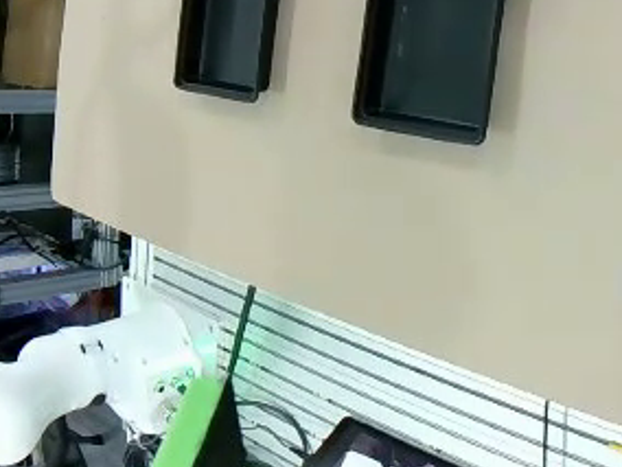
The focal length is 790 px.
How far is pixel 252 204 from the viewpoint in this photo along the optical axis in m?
0.856

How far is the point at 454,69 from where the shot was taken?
2.192ft

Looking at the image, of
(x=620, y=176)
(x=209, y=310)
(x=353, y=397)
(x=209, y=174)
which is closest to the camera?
(x=620, y=176)

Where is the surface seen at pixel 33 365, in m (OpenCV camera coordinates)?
(-0.372, 0.176, 0.994)

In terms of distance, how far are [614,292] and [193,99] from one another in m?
0.535

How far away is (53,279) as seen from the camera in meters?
2.261

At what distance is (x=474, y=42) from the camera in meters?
0.652

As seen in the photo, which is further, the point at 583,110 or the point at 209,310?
the point at 209,310

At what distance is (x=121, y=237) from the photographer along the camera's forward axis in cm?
245.1

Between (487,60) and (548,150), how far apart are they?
9.0cm

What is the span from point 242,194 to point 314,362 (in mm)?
271

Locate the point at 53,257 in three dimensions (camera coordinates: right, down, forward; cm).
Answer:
(-86.6, 8.8, 253.8)

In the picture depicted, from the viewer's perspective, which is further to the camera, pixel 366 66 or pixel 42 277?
pixel 42 277

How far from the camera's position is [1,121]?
263.3 cm

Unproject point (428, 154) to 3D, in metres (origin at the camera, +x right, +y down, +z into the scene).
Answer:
(0.105, -0.071, 0.698)

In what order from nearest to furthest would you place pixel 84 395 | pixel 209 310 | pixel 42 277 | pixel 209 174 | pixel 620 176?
pixel 620 176 → pixel 209 174 → pixel 84 395 → pixel 209 310 → pixel 42 277

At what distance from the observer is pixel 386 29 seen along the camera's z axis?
2.302ft

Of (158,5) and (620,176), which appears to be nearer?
(620,176)

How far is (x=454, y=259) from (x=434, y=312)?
56mm

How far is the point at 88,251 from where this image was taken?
2.481m

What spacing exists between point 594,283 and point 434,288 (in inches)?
6.19

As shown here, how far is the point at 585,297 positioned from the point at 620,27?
220mm

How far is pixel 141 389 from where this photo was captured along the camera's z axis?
1.115 m
